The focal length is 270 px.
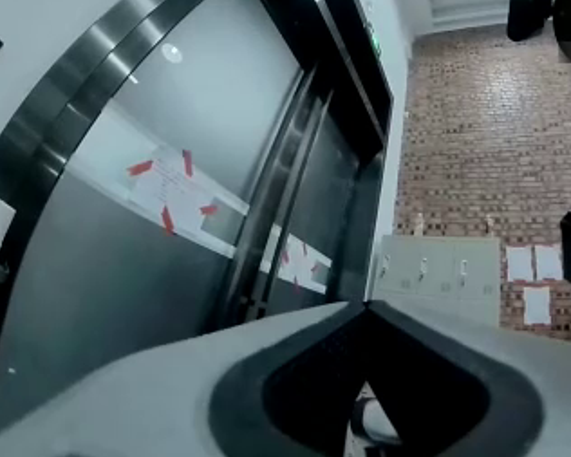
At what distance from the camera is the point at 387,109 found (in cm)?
236.7

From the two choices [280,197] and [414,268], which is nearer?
[280,197]

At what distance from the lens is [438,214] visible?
2263 millimetres

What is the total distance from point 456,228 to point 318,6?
2087mm

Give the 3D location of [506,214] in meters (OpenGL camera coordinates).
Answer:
(1.904, 0.054, -1.868)

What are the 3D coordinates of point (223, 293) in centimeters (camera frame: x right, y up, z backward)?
(-25.9, -26.8, -117.2)

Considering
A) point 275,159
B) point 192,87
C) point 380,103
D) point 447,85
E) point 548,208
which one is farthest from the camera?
point 447,85

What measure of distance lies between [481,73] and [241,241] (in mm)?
3629

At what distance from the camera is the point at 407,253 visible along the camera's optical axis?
191.8 centimetres

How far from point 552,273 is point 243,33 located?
2678mm

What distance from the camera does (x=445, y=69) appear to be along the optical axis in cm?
289.9

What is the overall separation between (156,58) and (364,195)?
177.1cm

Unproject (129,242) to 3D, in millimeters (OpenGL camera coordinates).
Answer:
(-500, -57, -880)

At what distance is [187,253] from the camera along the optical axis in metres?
1.055

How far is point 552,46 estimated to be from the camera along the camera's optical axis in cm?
199.5

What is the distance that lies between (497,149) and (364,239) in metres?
1.758

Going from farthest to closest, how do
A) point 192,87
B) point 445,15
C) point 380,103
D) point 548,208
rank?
1. point 445,15
2. point 380,103
3. point 548,208
4. point 192,87

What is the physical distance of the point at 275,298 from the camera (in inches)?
57.79

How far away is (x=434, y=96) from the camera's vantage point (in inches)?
110.70

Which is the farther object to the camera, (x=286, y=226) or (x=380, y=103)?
(x=380, y=103)

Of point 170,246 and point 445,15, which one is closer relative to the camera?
point 170,246

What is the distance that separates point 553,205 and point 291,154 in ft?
7.481

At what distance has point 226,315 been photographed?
1.146 m
